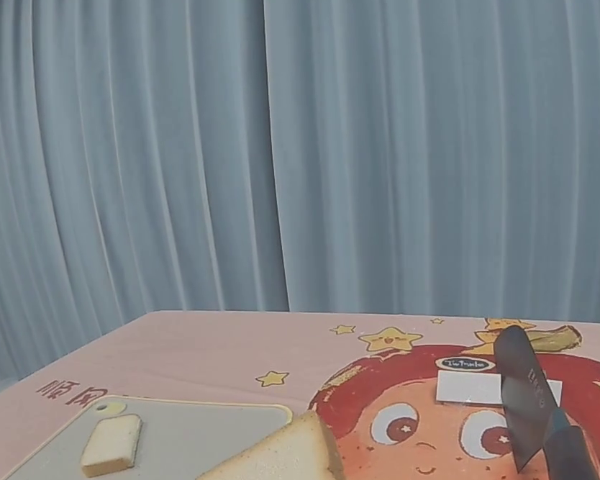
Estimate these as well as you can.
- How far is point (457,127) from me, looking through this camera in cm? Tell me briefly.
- The camera is separated from point (457,127) by 93 cm.
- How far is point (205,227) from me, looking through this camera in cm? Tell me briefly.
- In camera coordinates, point (205,227) has a depth of 129 cm.
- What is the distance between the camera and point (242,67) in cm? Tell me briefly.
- The picture puts point (242,67) at a depth of 112 cm.
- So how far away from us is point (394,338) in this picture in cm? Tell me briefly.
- The distance from the camera to point (394,338) is 48 cm.
